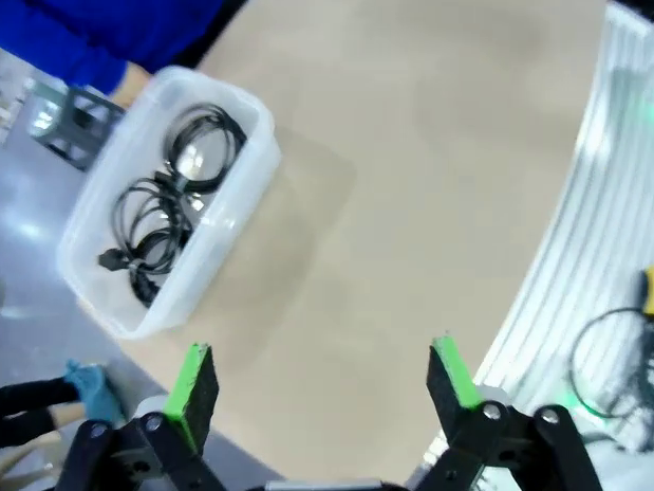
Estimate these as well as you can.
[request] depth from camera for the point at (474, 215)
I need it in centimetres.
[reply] 45.4
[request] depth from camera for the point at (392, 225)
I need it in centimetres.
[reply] 47.5
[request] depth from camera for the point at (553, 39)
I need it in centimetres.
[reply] 46.5
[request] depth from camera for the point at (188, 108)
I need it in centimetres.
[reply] 48.7
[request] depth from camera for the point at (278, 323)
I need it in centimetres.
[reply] 48.6
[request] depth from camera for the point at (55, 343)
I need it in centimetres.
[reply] 167.1
